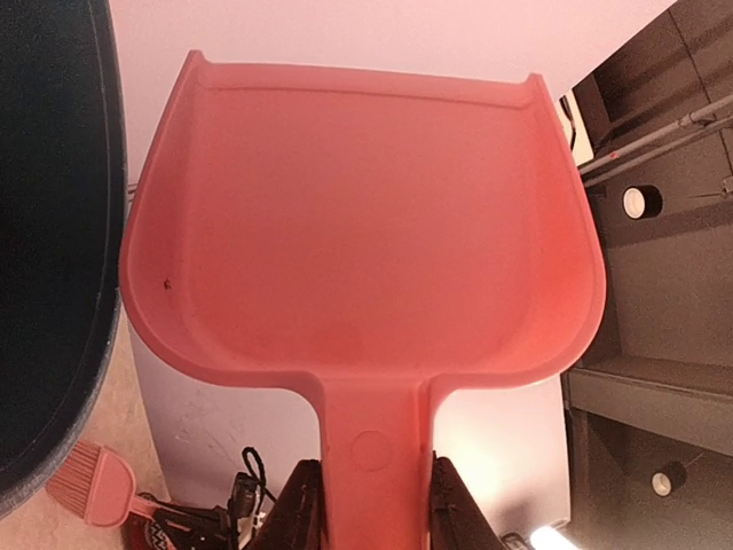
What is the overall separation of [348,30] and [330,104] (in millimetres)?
368

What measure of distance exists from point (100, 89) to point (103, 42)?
2.6cm

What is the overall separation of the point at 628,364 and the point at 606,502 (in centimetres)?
133.6

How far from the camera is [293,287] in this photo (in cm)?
12.8

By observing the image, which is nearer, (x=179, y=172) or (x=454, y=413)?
(x=179, y=172)

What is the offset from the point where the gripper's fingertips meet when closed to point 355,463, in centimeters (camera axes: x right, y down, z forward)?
(-0.4, -1.1, -1.4)

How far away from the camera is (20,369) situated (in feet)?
0.387

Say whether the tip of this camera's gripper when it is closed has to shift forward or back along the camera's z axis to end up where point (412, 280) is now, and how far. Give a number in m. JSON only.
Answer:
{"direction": "forward", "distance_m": 0.039}

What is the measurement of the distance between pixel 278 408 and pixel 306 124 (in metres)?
0.746

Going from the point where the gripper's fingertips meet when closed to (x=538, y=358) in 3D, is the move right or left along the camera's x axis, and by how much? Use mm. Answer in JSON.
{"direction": "right", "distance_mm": 46}

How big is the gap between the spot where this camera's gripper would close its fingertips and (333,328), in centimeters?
4.9

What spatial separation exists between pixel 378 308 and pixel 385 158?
2.12 inches

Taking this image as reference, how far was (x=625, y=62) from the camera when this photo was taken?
7.306 ft

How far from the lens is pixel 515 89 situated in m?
0.148

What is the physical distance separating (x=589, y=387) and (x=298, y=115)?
11.099 ft

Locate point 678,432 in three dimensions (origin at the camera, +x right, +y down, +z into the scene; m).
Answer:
(1.941, 0.980, 1.871)

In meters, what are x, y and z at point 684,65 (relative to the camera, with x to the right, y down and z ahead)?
(1.992, -1.319, 1.751)

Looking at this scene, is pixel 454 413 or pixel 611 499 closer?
pixel 454 413

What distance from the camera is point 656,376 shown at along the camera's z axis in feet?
7.368

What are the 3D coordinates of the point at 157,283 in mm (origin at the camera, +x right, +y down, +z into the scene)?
(-61, 2, 108)

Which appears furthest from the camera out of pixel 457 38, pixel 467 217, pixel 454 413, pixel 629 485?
pixel 629 485

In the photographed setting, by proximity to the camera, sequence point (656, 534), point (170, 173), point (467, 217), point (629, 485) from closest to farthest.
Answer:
point (170, 173) → point (467, 217) → point (656, 534) → point (629, 485)

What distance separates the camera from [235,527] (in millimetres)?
400

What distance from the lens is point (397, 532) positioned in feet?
0.251

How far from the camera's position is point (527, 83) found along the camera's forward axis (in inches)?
5.87

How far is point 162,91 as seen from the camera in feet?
1.488
